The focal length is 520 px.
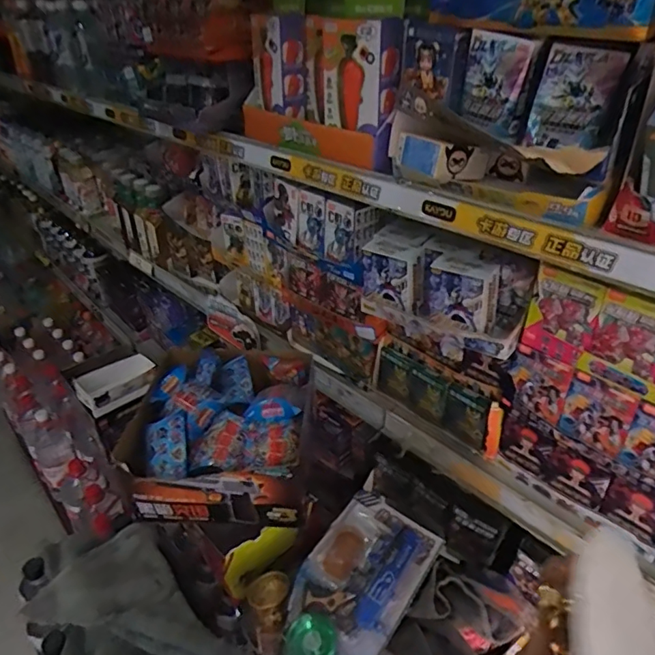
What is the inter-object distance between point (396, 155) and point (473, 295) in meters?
0.204

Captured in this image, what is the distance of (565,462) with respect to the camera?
65.4 centimetres

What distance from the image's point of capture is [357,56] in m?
0.626

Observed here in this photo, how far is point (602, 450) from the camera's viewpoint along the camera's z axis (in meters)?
0.608

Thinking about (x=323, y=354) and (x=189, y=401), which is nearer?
(x=189, y=401)

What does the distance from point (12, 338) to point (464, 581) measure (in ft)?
5.251

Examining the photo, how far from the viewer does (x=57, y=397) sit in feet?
5.003

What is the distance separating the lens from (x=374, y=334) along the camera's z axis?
82.6cm

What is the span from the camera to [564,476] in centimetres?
66.9

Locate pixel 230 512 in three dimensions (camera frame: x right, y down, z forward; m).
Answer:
(-0.127, 0.243, 0.681)

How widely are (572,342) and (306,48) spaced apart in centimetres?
54.6

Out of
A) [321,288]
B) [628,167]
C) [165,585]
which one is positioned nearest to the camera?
[628,167]

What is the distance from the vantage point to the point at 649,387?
53.2 cm

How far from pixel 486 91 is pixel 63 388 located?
4.760 ft

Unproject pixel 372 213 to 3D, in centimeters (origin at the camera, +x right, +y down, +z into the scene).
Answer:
(6.5, -16.5, 74.9)

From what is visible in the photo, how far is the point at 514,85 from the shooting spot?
52.4 cm

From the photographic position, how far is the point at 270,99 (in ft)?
2.607

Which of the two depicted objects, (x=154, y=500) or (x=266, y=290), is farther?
(x=266, y=290)

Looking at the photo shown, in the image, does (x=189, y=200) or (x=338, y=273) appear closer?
(x=338, y=273)

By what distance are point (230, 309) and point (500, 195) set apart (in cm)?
66.1

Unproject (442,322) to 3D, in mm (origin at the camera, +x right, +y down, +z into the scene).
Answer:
(146, -7, 661)

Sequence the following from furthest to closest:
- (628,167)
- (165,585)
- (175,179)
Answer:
(175,179), (165,585), (628,167)

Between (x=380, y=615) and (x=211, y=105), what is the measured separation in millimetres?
769
